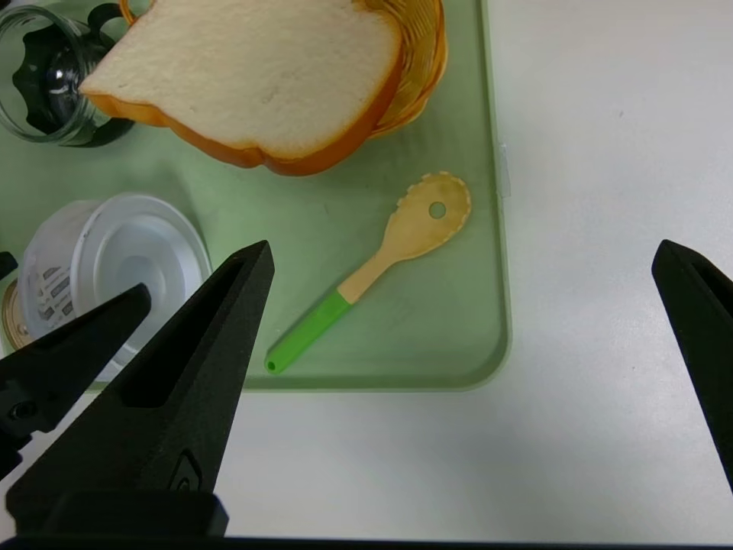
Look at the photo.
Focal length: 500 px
| camera range to the bread slice near [254, 77] | 23.8 cm |
| closer one (pixel [432, 405], pixel [506, 49]) | pixel [506, 49] |
| nearer to lens (pixel [37, 238] / pixel [301, 359]) | pixel [37, 238] |
| lens-to-pixel [354, 37] distance | 23.7 cm |
| which farther pixel [639, 60] vs pixel [516, 413] | pixel [516, 413] |
